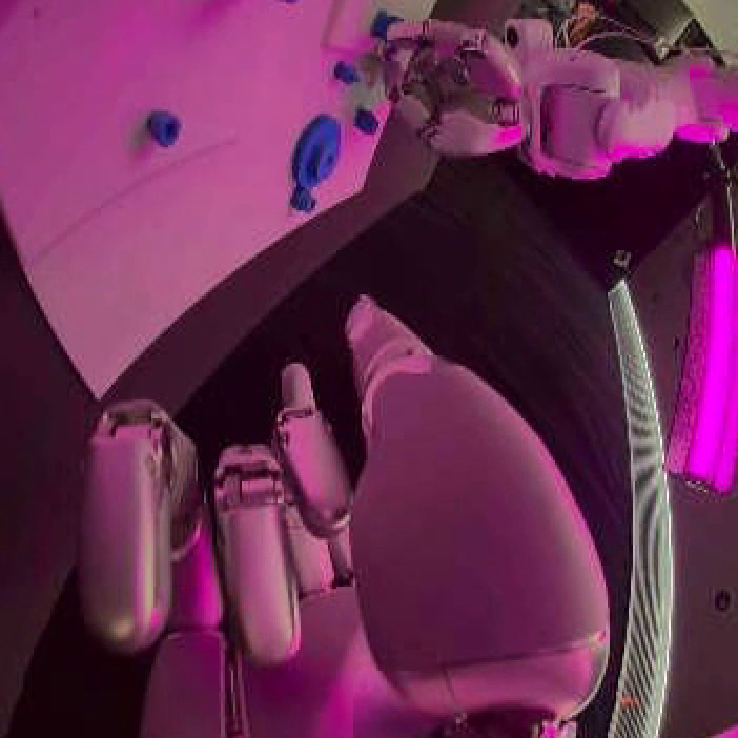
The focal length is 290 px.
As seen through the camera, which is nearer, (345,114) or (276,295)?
(345,114)

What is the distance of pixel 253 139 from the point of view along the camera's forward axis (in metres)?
0.18

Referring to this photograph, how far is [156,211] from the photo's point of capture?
0.467 feet

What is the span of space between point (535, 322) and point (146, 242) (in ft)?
5.32

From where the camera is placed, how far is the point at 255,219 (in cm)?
24.7

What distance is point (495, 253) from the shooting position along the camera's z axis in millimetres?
1518

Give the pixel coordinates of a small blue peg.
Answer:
[160,127]

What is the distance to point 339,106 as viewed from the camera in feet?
0.80

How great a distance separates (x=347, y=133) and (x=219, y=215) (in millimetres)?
174

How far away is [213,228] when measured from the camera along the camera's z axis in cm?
20.3

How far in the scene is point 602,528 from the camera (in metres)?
0.99

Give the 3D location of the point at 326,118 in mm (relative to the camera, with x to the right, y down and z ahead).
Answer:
(-40, -191, 233)

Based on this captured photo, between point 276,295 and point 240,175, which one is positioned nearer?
point 240,175

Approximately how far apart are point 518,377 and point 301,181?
3.851 ft

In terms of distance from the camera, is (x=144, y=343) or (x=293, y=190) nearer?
(x=144, y=343)

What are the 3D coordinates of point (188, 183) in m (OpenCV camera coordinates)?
(-0.118, -0.101, 0.154)

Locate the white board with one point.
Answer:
(135, 188)

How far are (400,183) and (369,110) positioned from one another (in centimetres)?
31.0

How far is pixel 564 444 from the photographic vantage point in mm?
1106

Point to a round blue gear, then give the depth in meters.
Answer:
[318, 152], 0.244 meters
